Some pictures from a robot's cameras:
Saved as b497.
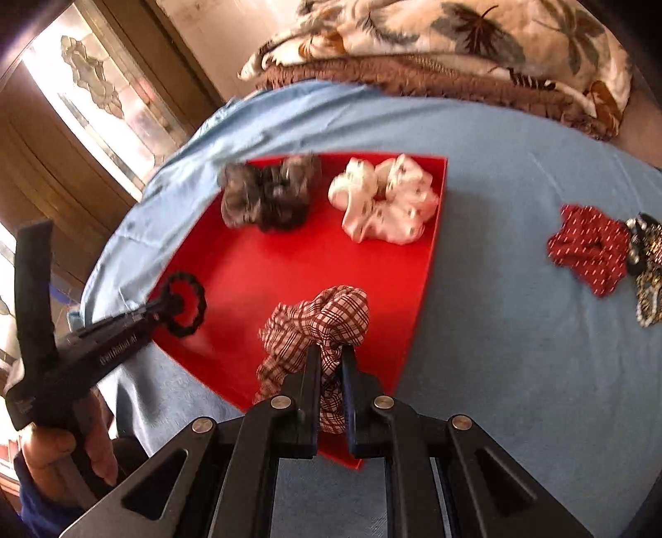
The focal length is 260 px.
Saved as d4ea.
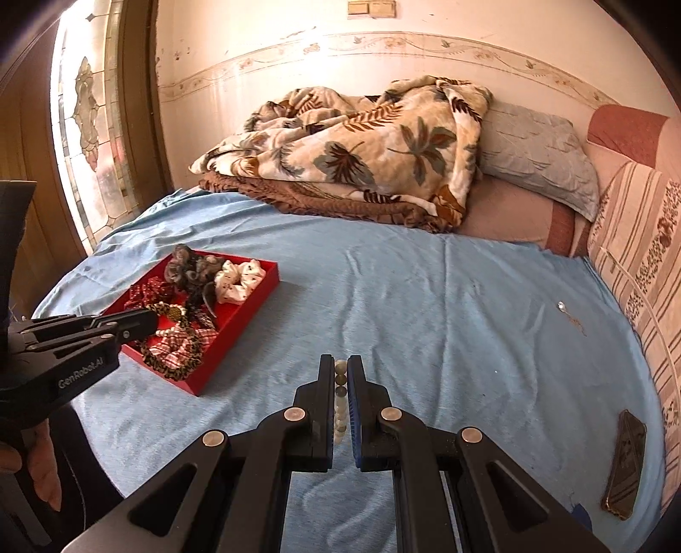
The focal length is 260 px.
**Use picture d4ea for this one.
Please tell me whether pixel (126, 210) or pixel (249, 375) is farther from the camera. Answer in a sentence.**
Pixel (126, 210) is further away.

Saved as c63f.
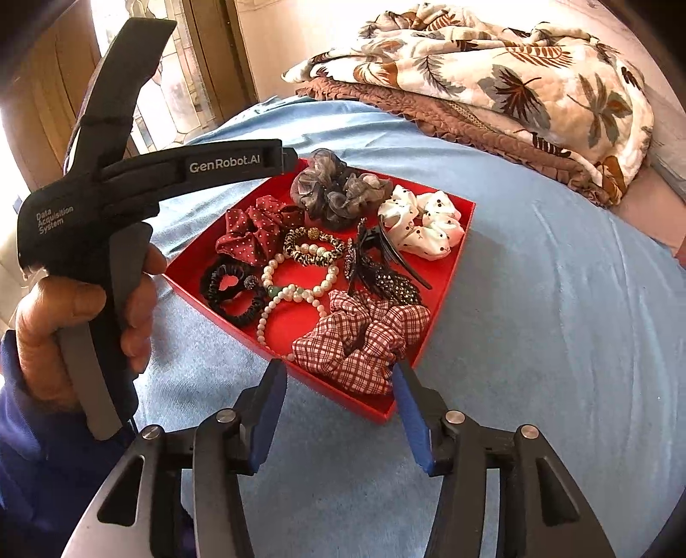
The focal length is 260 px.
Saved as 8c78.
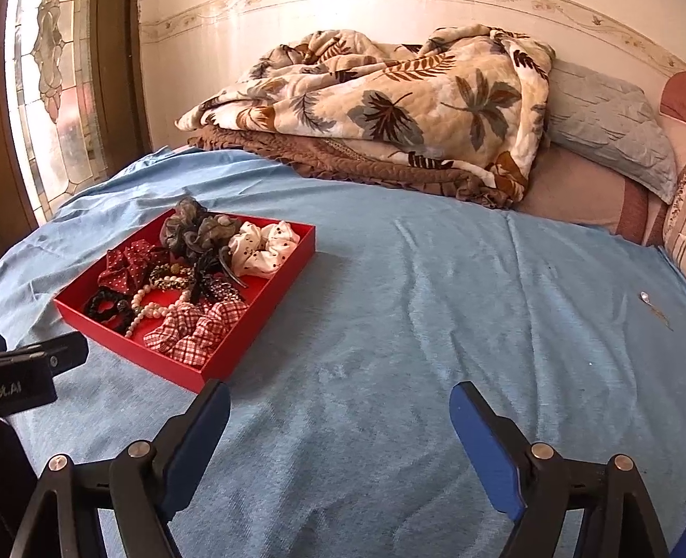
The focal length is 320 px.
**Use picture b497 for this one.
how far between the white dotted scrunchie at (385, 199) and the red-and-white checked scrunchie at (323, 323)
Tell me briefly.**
124 millimetres or so.

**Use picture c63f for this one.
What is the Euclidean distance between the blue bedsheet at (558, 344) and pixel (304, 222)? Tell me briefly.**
Just about 286 millimetres.

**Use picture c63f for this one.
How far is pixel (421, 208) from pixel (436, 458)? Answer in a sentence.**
It's about 243 millimetres.

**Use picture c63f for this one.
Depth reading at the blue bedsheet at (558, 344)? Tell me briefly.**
178 millimetres.

